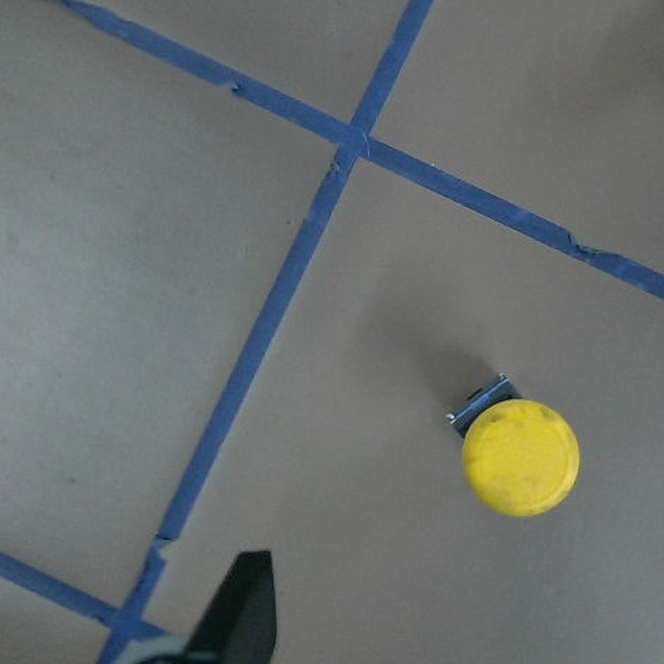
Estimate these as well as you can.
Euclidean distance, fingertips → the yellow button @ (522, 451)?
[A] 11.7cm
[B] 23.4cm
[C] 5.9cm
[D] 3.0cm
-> [C]
